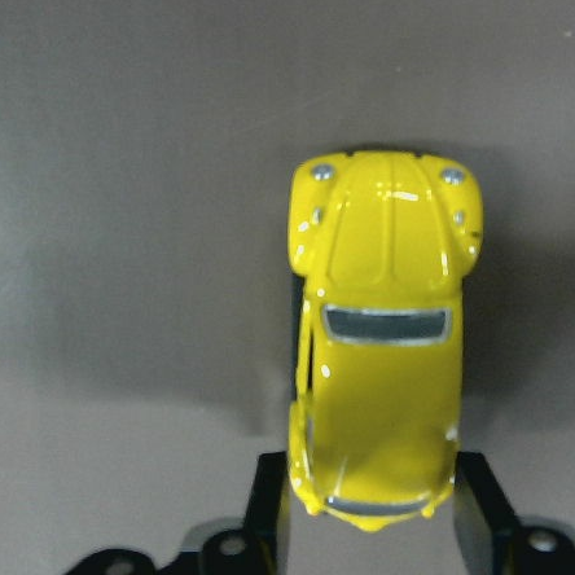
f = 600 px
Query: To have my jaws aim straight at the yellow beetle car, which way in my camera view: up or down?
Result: Up
